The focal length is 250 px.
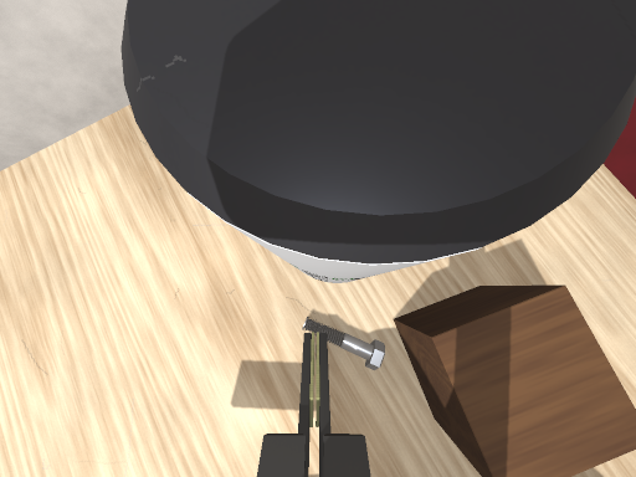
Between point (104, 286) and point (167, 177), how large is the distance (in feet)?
0.24

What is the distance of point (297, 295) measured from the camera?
141mm

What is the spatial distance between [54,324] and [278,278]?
13.2 cm

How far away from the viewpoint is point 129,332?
0.14m

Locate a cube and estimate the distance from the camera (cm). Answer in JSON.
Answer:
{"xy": [519, 381], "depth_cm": 8.2}

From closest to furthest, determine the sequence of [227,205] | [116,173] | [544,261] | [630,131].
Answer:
[227,205] < [544,261] < [116,173] < [630,131]

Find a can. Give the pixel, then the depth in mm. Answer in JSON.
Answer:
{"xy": [379, 117], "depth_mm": 25}

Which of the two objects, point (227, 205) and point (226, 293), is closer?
point (227, 205)

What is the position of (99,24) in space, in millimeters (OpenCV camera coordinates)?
(-312, -307, 354)

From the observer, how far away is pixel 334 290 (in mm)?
141

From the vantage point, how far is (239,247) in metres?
0.15

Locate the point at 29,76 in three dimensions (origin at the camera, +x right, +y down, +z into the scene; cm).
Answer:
(-42.3, -23.8, 36.2)

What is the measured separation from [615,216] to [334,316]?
173mm

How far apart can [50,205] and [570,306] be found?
27.2 cm

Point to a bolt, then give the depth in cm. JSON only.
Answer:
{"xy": [350, 343], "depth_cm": 12.5}

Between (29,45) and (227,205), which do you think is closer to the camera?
(227,205)

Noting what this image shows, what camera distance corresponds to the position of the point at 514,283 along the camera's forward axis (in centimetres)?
13.8

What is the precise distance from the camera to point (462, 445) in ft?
0.31

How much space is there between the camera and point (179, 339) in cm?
13.8

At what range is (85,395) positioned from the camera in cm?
13.4
